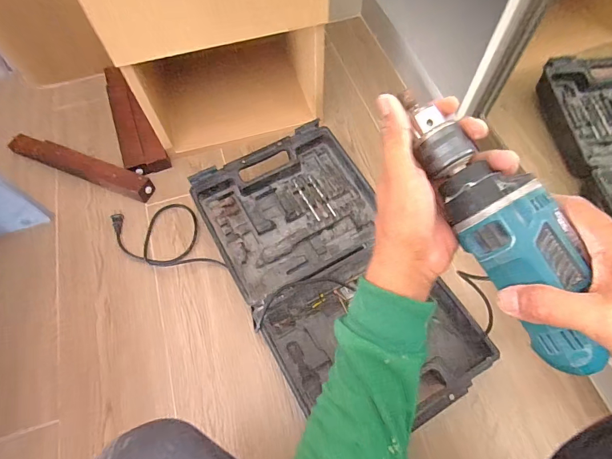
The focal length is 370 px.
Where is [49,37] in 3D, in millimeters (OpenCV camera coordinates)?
(-781, -584, 1124)

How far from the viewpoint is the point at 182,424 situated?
336 mm

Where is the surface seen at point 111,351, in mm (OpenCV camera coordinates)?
(-378, 237, 717)

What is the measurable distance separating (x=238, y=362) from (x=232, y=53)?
0.758m

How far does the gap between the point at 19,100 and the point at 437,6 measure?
1.187 meters

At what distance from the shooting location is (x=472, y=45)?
94.4 cm

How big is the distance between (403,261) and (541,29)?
1.301 m

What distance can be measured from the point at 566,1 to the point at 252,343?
130.4cm

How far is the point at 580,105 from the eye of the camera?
91.9 cm

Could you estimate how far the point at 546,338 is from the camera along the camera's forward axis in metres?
0.276

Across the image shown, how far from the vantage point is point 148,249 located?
80.6cm

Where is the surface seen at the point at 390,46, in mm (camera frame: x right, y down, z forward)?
(244, -530, 1069)

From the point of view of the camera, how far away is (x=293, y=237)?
0.773 meters

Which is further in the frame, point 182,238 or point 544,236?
point 182,238

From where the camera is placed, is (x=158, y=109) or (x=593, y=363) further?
(x=158, y=109)

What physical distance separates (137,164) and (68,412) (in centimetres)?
53.2

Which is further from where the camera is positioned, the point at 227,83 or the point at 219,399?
the point at 227,83

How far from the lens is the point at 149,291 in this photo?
0.768 m

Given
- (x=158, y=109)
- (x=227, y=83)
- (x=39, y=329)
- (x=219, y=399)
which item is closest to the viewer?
(x=219, y=399)

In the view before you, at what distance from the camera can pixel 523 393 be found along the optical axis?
657 millimetres

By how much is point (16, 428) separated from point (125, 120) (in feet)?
2.318

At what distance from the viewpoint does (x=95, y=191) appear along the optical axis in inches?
34.77

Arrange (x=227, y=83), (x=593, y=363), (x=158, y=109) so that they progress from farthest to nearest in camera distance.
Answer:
(x=227, y=83) > (x=158, y=109) > (x=593, y=363)
